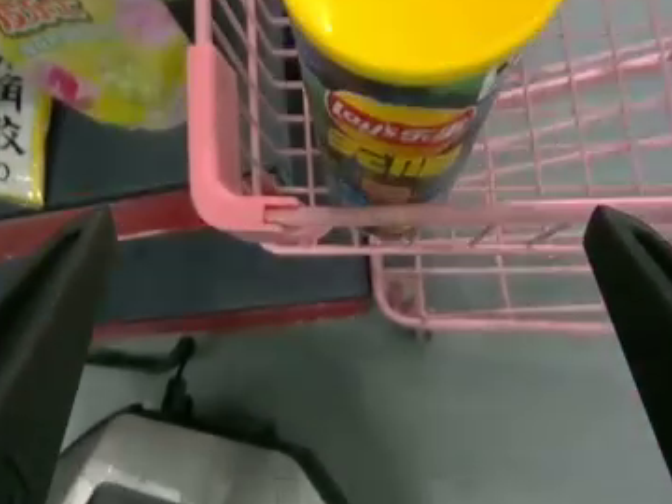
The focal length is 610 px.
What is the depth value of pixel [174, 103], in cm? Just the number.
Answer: 45.9
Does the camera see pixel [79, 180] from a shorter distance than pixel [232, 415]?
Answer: yes
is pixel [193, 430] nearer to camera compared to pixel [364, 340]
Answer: yes
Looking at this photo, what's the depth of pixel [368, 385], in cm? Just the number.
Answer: 96.1
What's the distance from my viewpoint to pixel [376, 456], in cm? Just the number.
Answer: 95.3
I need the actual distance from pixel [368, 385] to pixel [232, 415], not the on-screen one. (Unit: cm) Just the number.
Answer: 22.9
